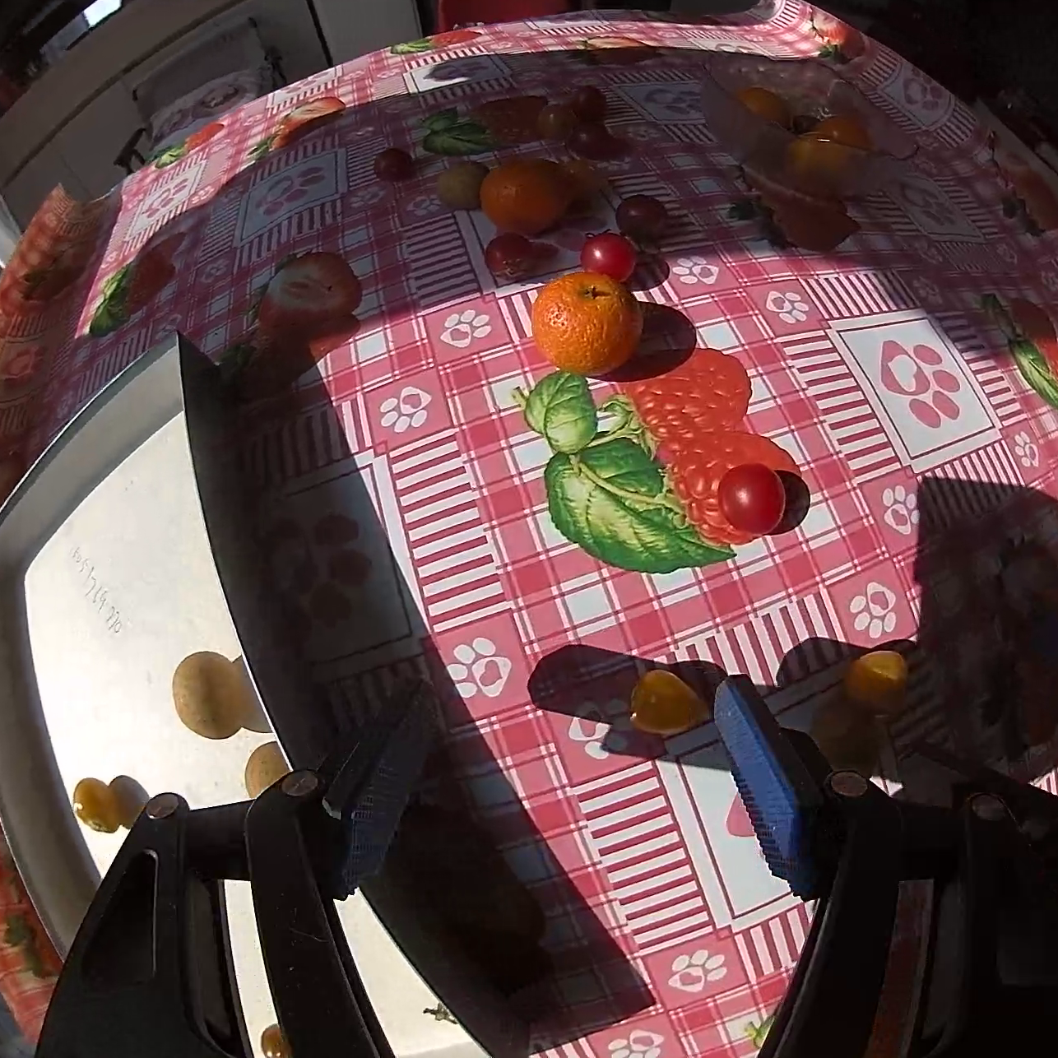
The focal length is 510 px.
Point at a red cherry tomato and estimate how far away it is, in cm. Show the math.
Location: (750, 491)
Edges: (751, 463), (751, 532)
Span in pixels = 532 − 463 = 69 px
Real span ≈ 2.1 cm
Depth = focal length × real span / span in pixels = 510 × 2.1 / 69 = 15.5 cm
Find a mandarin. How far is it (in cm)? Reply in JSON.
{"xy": [586, 317], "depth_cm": 14.6}
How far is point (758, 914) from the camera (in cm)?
12.6
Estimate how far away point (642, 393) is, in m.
0.171
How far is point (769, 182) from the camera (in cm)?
20.7
